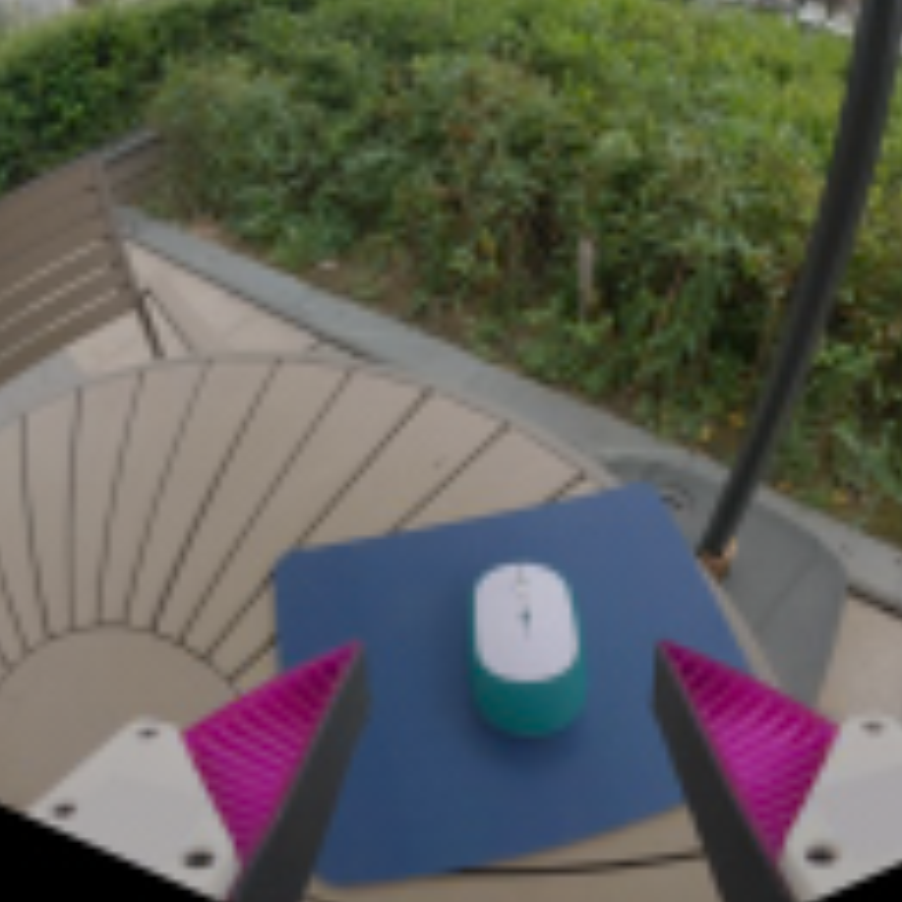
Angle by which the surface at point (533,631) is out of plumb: 80°
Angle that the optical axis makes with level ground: 47°
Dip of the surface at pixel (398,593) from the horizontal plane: 0°
